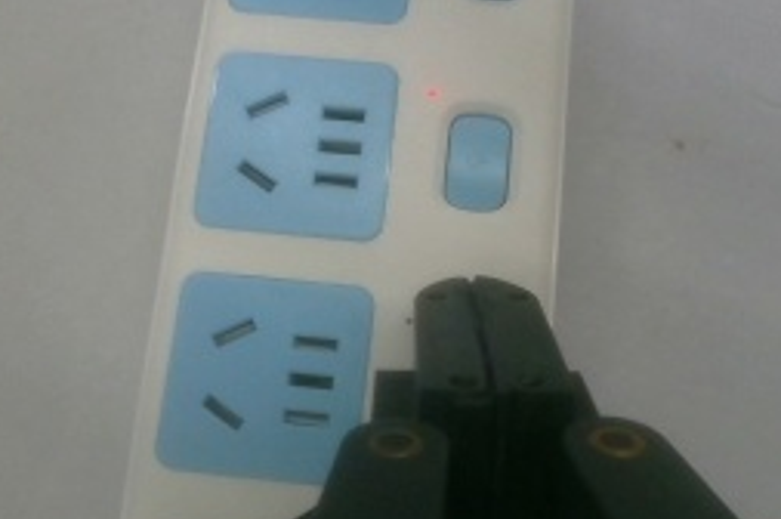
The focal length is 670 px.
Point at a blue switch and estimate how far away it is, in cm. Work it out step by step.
Location: (476, 159)
Endpoints: (478, 115), (478, 211)
Span in pixels = 211 - 115 = 96 px
True span ≈ 1.8 cm
Distance from the camera = focal length × true span / span in pixels = 670 × 1.8 / 96 = 12.6 cm
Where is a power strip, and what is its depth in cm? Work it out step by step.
Location: (220, 162)
Endpoints: (171, 208), (554, 258)
Span in pixels = √((554 - 171)² + (258 - 208)²) = 386 px
True span ≈ 6.9 cm
Distance from the camera = focal length × true span / span in pixels = 670 × 6.9 / 386 = 12.0 cm
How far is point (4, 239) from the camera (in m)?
0.149
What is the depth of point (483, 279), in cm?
11.7
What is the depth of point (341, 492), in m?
0.065
